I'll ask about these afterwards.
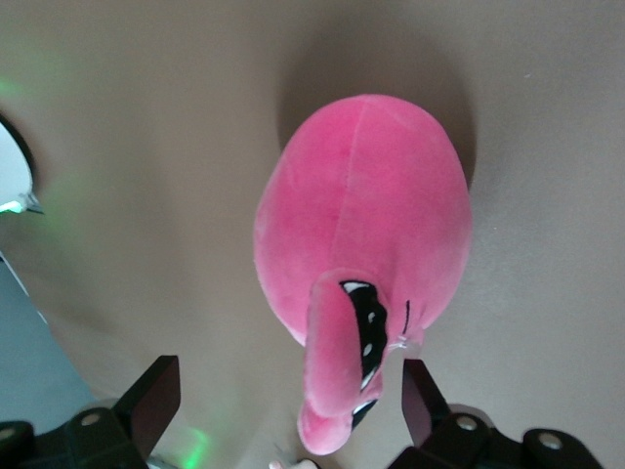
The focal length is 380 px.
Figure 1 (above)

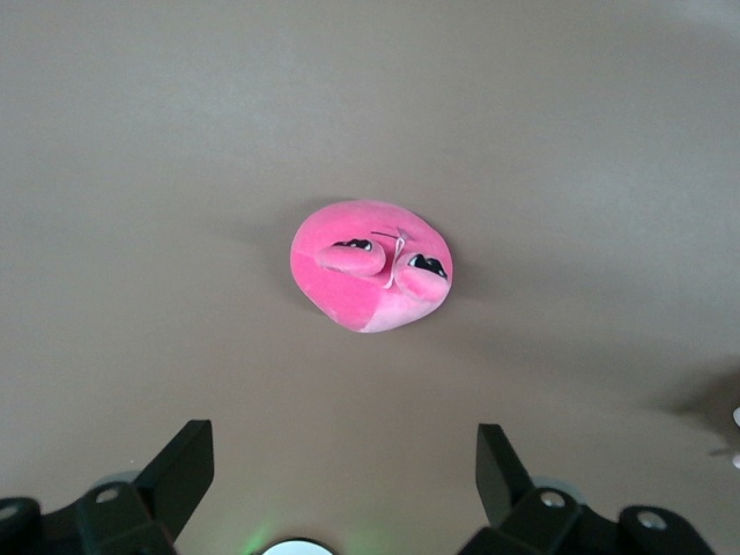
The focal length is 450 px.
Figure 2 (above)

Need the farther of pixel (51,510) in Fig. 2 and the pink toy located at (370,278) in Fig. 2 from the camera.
pixel (51,510) in Fig. 2
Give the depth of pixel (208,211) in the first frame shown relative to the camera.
approx. 0.401 metres
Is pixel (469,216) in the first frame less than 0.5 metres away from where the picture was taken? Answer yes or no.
yes
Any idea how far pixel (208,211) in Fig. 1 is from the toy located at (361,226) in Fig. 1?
approx. 0.254 metres
